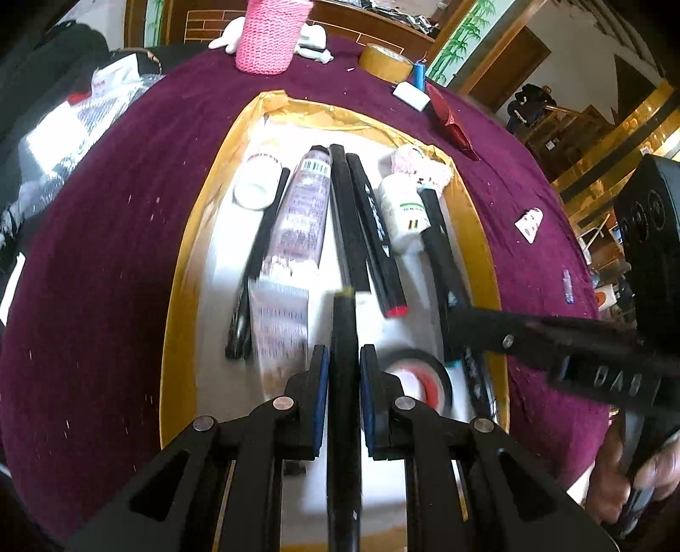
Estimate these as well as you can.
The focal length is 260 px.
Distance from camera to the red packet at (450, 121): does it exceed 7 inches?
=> Yes
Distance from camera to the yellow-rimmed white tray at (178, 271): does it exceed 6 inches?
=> No
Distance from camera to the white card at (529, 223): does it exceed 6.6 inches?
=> Yes
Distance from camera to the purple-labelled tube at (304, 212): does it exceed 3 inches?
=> Yes
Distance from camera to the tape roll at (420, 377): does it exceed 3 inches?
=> Yes
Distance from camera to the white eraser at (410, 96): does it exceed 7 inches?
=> Yes
